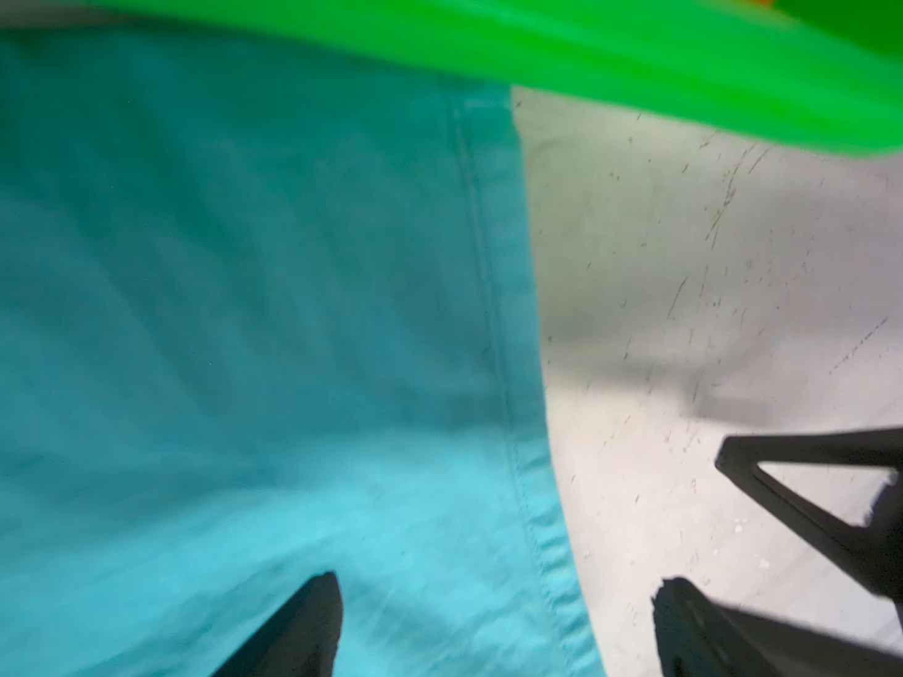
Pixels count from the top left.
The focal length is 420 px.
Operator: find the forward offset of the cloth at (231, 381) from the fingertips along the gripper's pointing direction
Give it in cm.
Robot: About 4.5 centimeters along the axis.
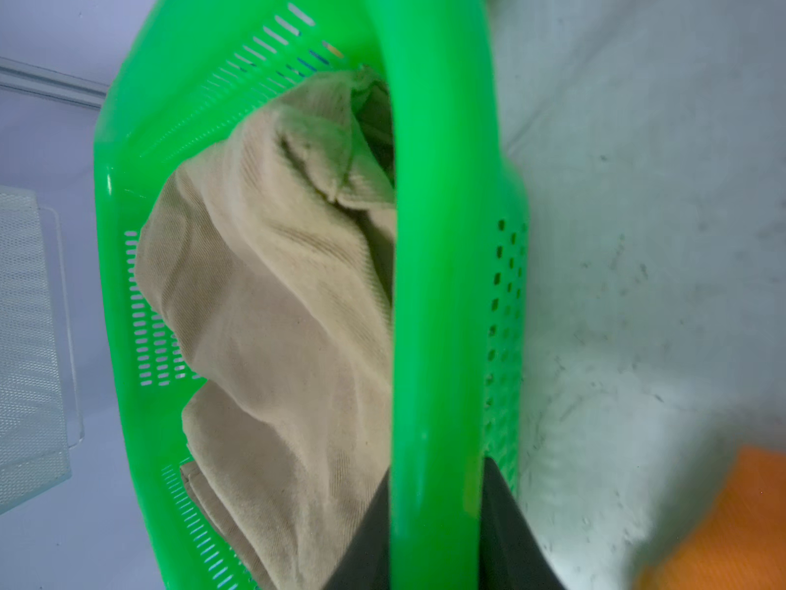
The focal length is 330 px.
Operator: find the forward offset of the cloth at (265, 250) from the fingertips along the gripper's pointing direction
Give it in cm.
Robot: About 6.9 centimeters along the axis.
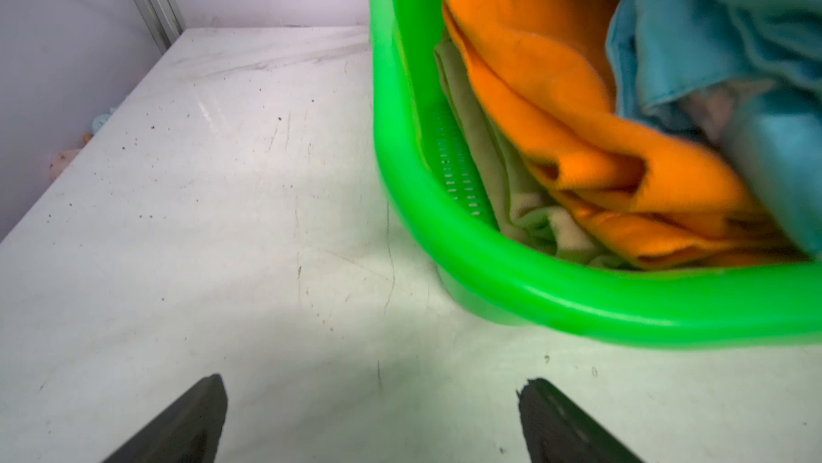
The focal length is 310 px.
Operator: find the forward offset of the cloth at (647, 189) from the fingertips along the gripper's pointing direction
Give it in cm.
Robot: About 3.2 centimeters along the axis.
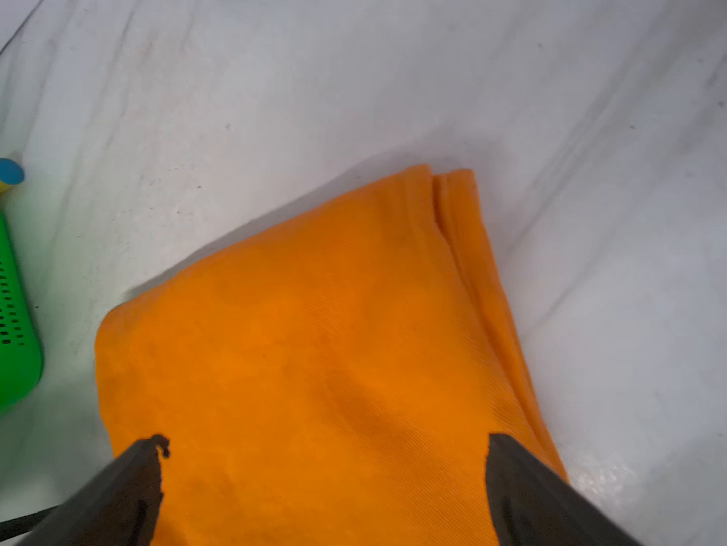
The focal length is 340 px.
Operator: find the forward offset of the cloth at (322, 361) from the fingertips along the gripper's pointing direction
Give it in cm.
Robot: About 8.2 centimeters along the axis.
